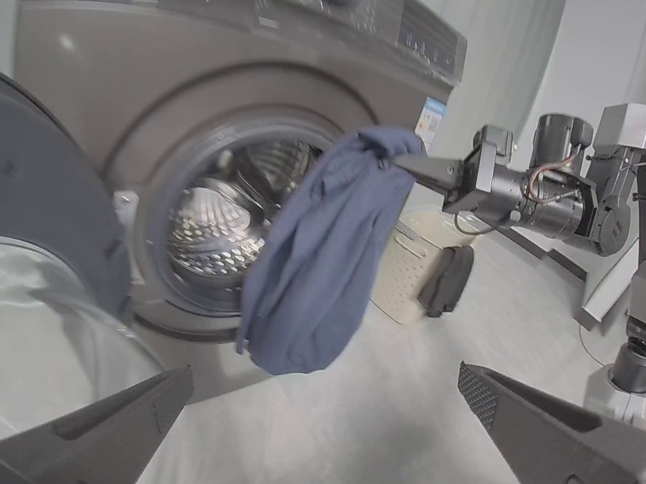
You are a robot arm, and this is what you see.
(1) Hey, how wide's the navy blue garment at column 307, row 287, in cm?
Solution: about 12 centimeters
